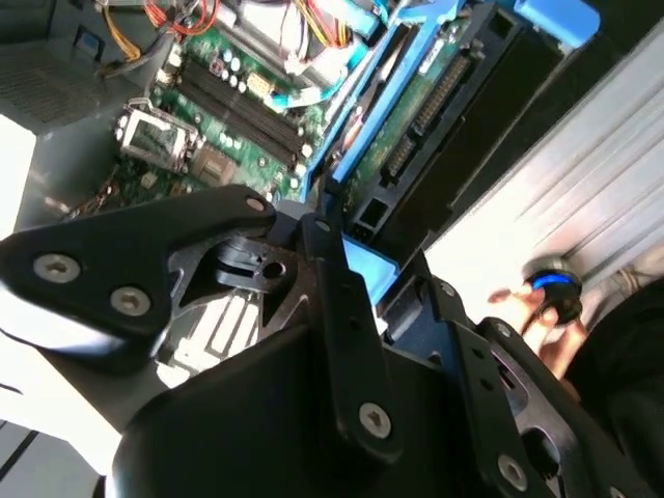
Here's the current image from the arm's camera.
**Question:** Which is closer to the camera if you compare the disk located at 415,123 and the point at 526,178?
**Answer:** The disk located at 415,123.

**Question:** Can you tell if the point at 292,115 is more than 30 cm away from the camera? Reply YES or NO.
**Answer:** YES.

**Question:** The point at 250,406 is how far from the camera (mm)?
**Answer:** Approx. 65 mm.

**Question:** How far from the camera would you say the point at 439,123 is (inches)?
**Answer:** Approx. 4.4 in.

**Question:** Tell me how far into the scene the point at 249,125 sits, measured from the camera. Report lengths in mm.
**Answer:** Approx. 399 mm.

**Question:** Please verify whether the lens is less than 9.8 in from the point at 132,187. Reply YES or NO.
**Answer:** NO.

